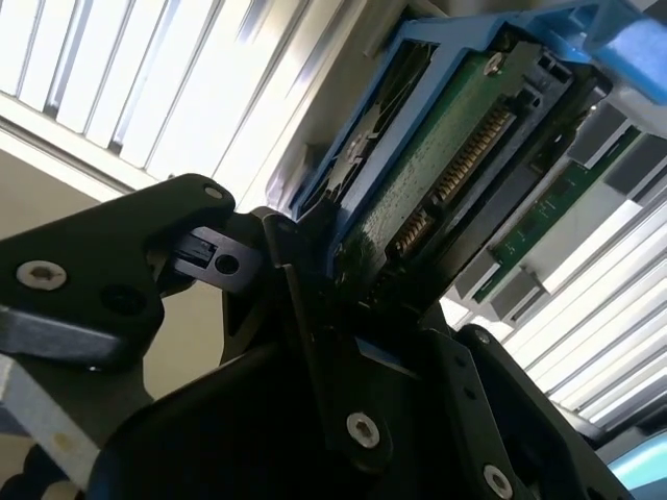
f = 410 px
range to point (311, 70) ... 0.243 m
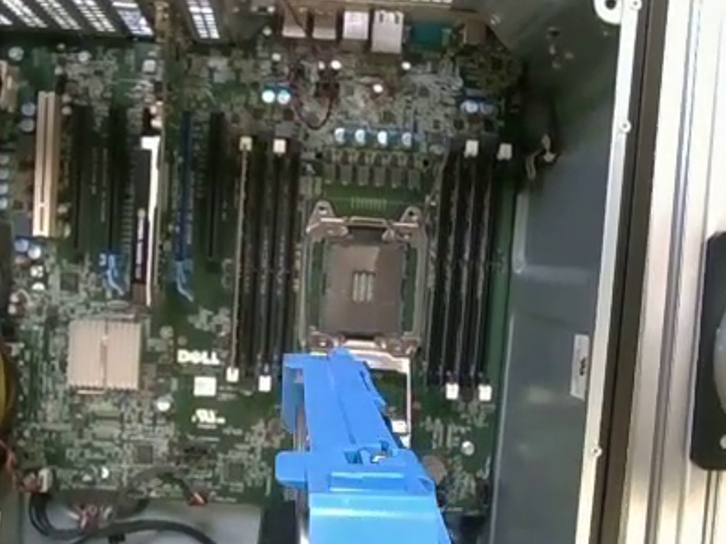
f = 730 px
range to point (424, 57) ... 0.460 m
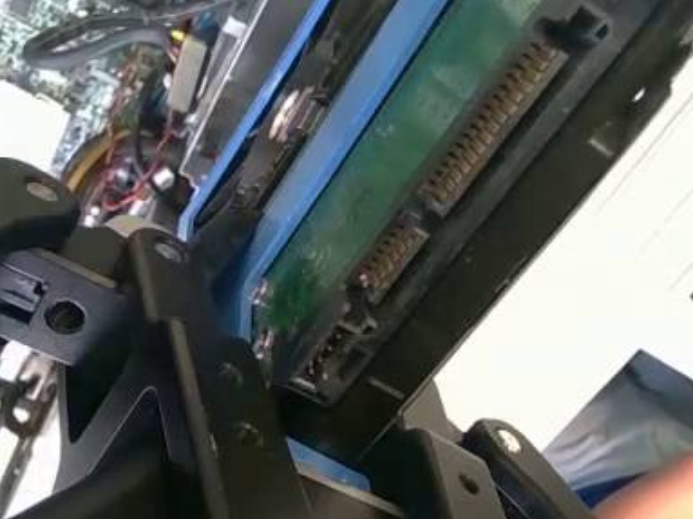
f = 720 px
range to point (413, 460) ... 0.105 m
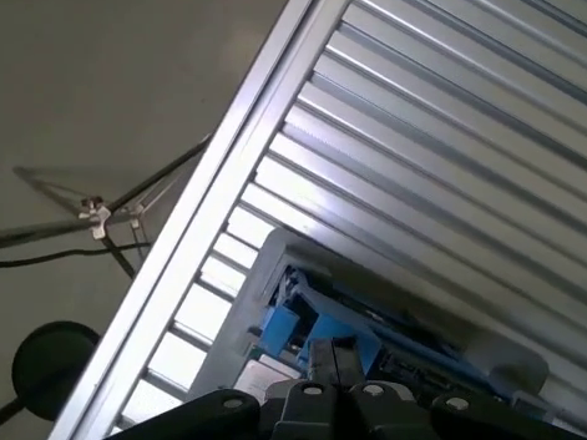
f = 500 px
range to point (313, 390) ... 0.115 m
